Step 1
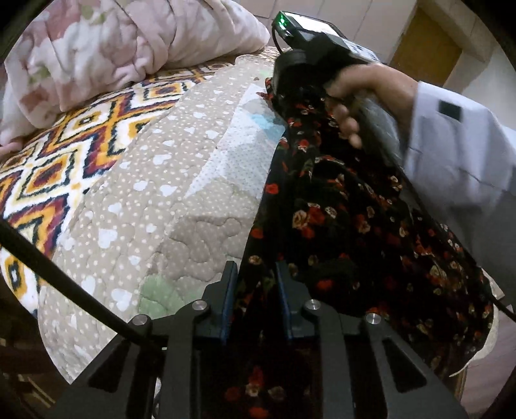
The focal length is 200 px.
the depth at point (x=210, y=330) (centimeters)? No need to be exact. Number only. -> 6
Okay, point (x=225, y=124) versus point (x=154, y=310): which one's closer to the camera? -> point (x=154, y=310)
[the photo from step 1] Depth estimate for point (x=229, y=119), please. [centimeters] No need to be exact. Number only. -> 24
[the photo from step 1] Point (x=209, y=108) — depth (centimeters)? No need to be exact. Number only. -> 24
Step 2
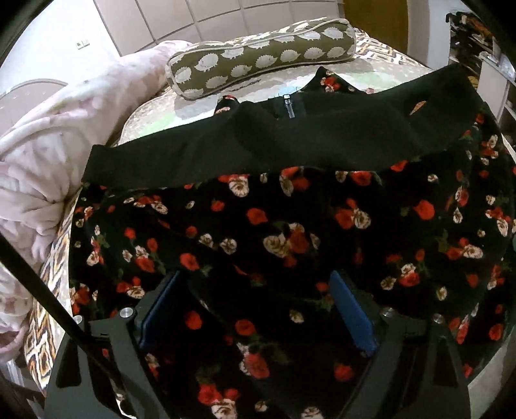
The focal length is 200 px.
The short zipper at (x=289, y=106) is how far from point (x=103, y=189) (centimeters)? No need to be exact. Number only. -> 21
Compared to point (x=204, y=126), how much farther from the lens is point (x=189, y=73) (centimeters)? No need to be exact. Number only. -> 10
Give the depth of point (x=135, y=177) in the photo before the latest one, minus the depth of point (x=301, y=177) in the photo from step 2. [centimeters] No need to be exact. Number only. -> 4
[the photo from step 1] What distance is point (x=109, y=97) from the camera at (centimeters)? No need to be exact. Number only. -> 23
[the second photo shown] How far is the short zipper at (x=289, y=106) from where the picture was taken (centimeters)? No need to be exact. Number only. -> 18
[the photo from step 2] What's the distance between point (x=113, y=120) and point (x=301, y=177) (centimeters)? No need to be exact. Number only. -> 49
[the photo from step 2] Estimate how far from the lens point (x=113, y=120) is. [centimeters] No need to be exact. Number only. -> 35
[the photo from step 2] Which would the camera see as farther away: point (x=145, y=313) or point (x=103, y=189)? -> point (x=103, y=189)
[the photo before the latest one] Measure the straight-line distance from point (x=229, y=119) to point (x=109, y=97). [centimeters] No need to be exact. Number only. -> 24
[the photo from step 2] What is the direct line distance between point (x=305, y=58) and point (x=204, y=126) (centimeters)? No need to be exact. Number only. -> 29
